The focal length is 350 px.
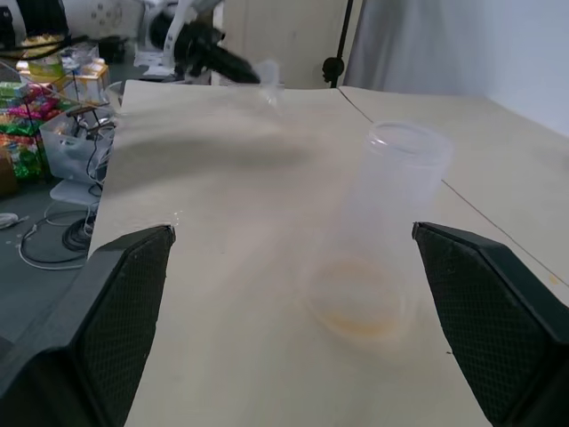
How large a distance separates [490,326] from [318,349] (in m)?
0.175

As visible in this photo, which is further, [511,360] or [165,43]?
[165,43]

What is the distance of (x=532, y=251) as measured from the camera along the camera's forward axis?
0.356 metres

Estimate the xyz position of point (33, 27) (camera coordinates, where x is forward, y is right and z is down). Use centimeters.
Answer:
(34.3, -23.7, -17.9)

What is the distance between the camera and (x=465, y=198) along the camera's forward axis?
433mm

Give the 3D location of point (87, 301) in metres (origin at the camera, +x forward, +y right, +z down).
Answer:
(0.061, -0.033, 0.015)

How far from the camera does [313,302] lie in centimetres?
26.2

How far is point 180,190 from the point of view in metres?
0.374

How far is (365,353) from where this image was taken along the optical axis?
0.747 feet

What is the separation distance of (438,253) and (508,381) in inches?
1.29

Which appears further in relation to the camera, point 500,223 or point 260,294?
point 500,223

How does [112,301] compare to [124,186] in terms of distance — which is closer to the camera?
[112,301]

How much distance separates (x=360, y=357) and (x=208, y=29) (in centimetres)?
37.4

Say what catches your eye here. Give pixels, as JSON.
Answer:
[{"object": "funnel", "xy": [268, 72]}]

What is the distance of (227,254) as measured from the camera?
295 millimetres

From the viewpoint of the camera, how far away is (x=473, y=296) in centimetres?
7.3

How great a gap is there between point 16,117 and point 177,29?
50.65 inches

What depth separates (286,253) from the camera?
11.94 inches
